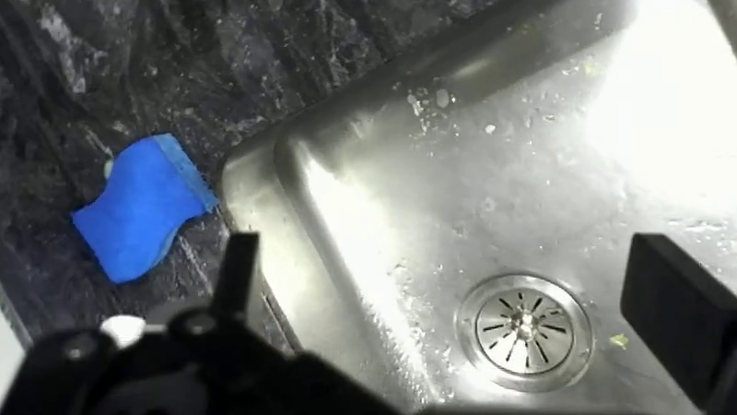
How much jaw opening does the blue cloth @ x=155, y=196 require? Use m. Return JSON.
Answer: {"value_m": 0.068}
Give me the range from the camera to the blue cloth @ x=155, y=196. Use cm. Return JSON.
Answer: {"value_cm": 49.8}
